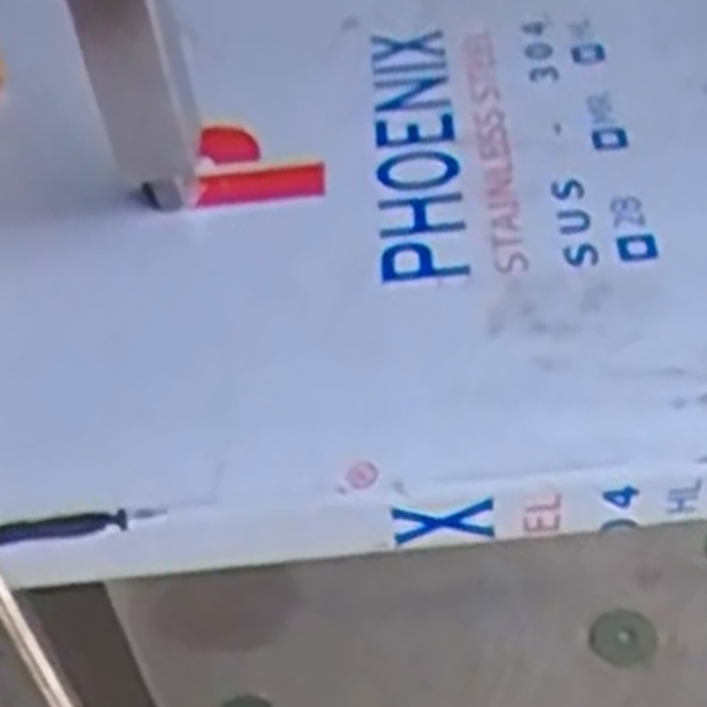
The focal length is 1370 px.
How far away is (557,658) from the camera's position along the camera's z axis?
1470 millimetres

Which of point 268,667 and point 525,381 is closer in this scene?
point 525,381

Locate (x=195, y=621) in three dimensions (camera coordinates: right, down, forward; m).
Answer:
(-0.169, 0.288, 1.494)

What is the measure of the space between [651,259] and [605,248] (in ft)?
0.077

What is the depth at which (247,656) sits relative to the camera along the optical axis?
147.4cm

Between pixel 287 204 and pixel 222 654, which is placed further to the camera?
pixel 222 654

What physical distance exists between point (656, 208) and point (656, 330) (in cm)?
8.5

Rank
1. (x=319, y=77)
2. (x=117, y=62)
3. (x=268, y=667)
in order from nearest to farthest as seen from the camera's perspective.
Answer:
(x=117, y=62) < (x=319, y=77) < (x=268, y=667)

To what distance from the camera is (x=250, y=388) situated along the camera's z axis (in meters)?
0.675

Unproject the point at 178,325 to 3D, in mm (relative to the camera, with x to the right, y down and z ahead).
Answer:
(-94, -15, 741)

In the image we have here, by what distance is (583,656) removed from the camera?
146.8 cm

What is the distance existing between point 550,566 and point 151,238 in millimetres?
862

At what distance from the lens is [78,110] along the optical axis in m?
0.956

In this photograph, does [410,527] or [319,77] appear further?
[319,77]

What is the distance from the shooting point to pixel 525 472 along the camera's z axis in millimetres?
552

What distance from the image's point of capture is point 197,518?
22.31 inches

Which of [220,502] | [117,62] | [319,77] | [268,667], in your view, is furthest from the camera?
[268,667]

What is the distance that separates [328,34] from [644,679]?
0.882m

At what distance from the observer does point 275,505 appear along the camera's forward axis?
56.5 centimetres

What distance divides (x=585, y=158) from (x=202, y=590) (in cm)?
92.1

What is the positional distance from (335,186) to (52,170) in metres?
0.268

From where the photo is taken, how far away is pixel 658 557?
1.518 metres

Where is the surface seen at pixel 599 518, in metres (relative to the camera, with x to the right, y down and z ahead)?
(0.103, 0.069, 0.569)
